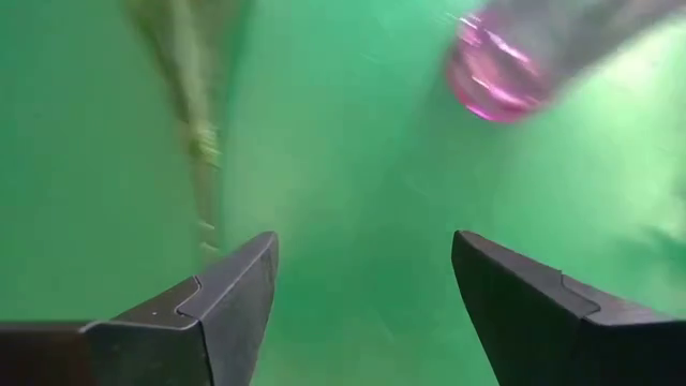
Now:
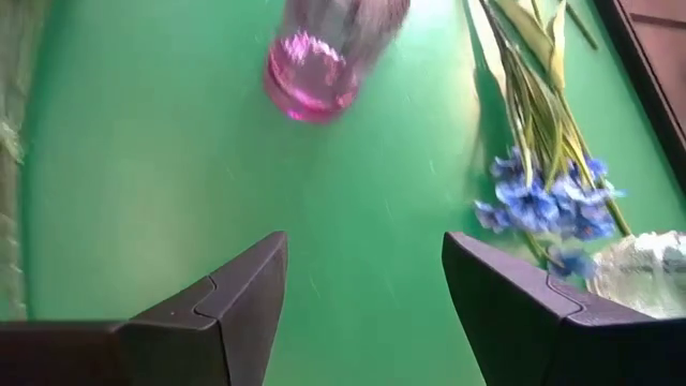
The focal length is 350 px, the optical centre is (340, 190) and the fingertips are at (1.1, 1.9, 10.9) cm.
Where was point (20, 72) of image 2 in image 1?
[218, 72]
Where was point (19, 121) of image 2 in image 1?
[218, 122]
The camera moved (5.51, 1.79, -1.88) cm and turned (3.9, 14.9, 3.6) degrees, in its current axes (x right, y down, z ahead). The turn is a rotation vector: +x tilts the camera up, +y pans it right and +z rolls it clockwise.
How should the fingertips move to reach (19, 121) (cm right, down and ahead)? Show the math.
Match in image 1: (218, 122)
Lens distortion: small
Without the rotation = (218, 122) rotated by (-3.9, -14.9, -3.6) degrees = (101, 151)
Shift in x = 101 − 19 = 82 px
Pixels from centre = 101 − 340 = -239 px
Depth = (focal length × move right − pixels from centre × move ahead) ÷ shift = (350 × 5.51 − (-239) × (-1.88)) ÷ 82 = (1928.5 − 449.32) ÷ 82 = 1479.18 ÷ 82 = 18.0 cm
Right of the camera ≈ -16.8 cm
Down from the camera ≈ -3.6 cm
Offset = (right, down, depth) − fingertips = (-16.8, -3.6, 18.0) − (1.1, 1.9, 10.9) = (-17.9, -5.5, 7.1) cm
If I closed now, would that point be between the fingertips? no
